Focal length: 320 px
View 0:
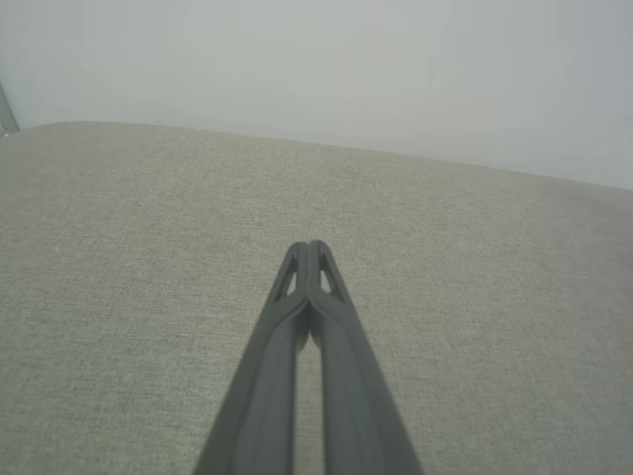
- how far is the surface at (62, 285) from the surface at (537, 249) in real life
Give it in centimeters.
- Straight-line distance, the surface at (537, 249) to the surface at (62, 285): 39.1 centimeters.
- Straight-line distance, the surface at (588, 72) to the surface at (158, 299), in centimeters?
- The estimated distance from the surface at (158, 299) to the surface at (588, 72) is 73.5 centimeters.
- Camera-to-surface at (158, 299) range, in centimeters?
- The surface at (158, 299) sits 21.6 centimeters from the camera.
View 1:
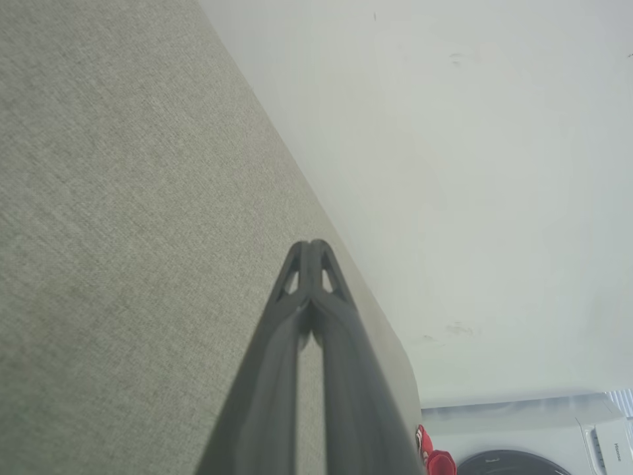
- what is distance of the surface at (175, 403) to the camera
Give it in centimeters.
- The picture puts the surface at (175, 403) at a depth of 17.8 centimeters.
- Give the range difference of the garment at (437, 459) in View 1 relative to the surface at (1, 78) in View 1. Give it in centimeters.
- With the surface at (1, 78) in View 1 set to zero depth, the garment at (437, 459) in View 1 sits at 39.2 centimeters.
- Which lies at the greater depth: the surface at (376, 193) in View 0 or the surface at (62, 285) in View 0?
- Seen from the camera, of the surface at (376, 193) in View 0 and the surface at (62, 285) in View 0 the further one is the surface at (376, 193) in View 0.
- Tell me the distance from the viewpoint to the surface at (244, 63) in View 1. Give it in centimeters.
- Looking through the camera, the surface at (244, 63) in View 1 is about 53.1 centimeters away.
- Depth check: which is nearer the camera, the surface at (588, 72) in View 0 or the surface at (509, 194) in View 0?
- Of the surface at (588, 72) in View 0 and the surface at (509, 194) in View 0, the one in front from the camera's view is the surface at (509, 194) in View 0.
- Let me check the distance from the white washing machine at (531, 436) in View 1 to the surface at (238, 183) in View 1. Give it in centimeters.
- As the crow flies, the white washing machine at (531, 436) in View 1 to the surface at (238, 183) in View 1 is 129.6 centimeters.
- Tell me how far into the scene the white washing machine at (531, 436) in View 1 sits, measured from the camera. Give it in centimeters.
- Relative to the camera, the white washing machine at (531, 436) in View 1 sits at a depth of 104.1 centimeters.
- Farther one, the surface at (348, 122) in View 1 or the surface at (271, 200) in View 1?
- Depth comparison of the surface at (348, 122) in View 1 and the surface at (271, 200) in View 1: the farther is the surface at (348, 122) in View 1.
